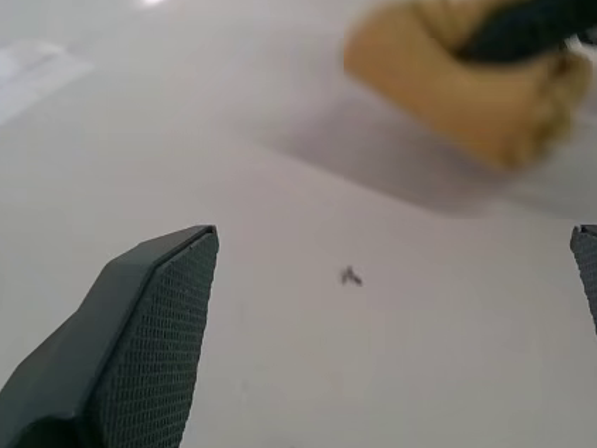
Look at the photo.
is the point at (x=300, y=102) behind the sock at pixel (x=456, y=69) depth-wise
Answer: Yep
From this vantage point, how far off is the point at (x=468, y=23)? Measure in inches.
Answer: Depth: 8.8 in.
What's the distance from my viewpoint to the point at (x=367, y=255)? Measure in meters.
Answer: Maybe 0.197 m.
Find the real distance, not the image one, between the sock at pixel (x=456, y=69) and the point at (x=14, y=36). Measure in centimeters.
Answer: It's about 26.2 cm.
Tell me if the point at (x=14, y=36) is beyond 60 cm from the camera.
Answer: Nope
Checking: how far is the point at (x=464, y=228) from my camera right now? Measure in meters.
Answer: That's 0.208 m.
